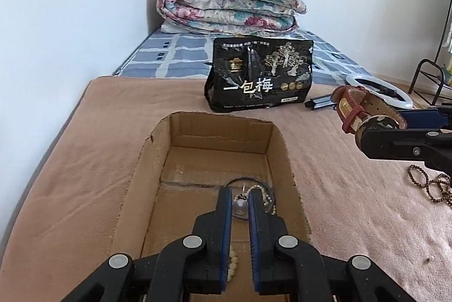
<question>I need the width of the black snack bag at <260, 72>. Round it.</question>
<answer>15 cm</answer>
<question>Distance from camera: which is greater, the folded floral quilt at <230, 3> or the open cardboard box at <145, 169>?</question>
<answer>the folded floral quilt</answer>
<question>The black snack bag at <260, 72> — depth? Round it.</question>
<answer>48 cm</answer>
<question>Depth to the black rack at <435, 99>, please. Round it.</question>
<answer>147 cm</answer>
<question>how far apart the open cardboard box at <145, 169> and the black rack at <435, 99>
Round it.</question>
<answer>215 cm</answer>
